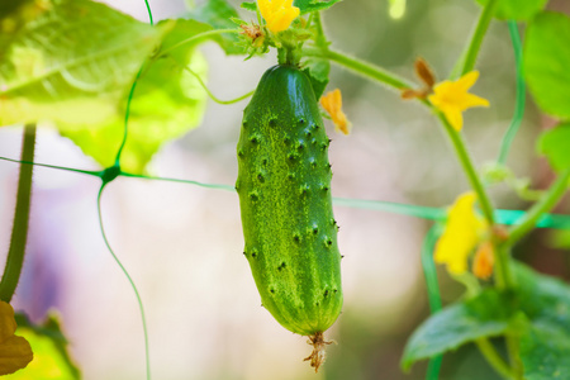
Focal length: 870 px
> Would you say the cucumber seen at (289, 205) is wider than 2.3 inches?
No
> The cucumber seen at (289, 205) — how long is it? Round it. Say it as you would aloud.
Four inches
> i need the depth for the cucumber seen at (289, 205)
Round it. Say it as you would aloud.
Eleven inches
